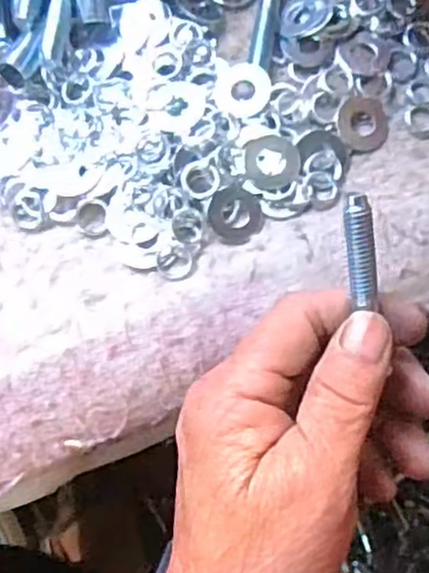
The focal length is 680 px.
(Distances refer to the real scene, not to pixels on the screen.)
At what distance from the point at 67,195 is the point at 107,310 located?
51 millimetres

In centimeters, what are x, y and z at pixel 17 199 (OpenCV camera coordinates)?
(-7.7, -3.3, 26.5)

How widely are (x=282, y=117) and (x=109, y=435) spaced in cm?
14.0

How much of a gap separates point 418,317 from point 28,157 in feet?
0.53

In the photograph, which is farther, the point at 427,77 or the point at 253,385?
the point at 427,77

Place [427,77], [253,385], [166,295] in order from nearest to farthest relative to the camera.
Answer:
[253,385]
[166,295]
[427,77]

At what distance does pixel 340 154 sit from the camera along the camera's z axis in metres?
0.27

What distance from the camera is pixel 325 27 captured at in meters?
0.29

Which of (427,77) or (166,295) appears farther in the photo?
(427,77)

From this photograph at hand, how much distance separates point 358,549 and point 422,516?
6.6cm

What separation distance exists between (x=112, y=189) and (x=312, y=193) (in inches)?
3.04

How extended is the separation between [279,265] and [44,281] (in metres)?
0.09

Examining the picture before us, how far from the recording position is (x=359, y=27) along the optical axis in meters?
0.29

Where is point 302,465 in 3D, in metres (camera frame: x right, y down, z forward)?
(0.024, 0.049, 0.183)

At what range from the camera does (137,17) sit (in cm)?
28.5

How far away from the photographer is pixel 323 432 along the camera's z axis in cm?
18.9

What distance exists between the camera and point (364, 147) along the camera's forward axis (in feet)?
0.90

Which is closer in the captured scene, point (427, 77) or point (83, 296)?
point (83, 296)

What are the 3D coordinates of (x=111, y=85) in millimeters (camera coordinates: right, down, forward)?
(-41, -79, 275)

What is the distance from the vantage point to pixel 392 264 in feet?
0.84

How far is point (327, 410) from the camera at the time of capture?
192mm

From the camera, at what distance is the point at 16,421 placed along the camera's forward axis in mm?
235

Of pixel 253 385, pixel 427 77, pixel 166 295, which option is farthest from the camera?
pixel 427 77
